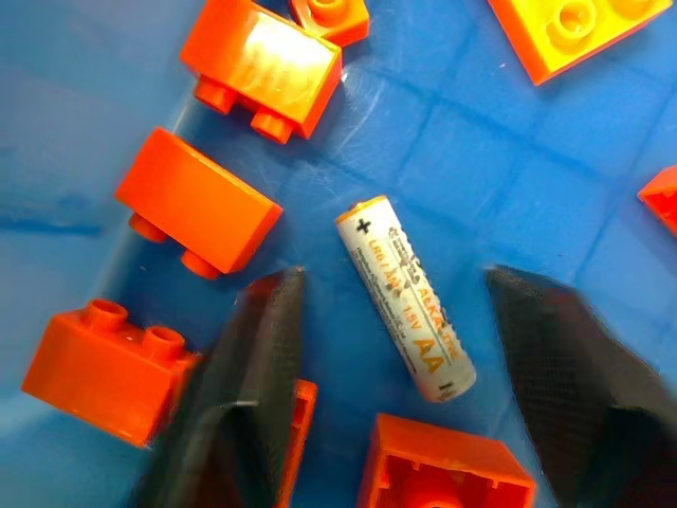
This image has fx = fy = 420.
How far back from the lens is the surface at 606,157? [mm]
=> About 108 millimeters from the camera.
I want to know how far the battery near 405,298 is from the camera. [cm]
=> Estimated at 10.1 centimeters.
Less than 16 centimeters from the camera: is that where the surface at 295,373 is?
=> yes
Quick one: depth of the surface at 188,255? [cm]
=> I'd estimate 9.8 centimeters.
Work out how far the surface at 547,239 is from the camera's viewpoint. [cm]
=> Looks like 10.9 centimeters.
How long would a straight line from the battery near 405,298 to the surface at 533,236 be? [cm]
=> That's roughly 3.9 centimeters.
